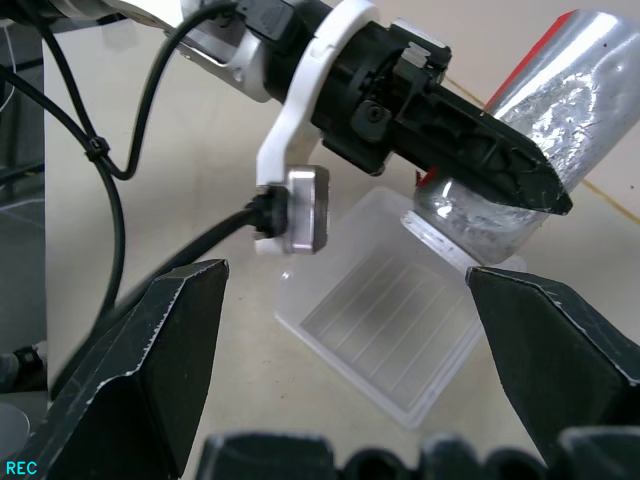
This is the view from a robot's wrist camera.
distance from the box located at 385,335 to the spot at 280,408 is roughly 8 cm
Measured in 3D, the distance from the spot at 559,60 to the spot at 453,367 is 16 cm.
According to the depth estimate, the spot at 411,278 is 27 cm from the camera.
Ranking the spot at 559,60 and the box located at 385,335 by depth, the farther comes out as the box located at 385,335.
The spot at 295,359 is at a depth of 24 cm.
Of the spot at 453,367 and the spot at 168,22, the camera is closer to the spot at 168,22.
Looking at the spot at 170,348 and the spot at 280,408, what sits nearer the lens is the spot at 170,348.
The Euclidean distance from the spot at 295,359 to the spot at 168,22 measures 19 cm.
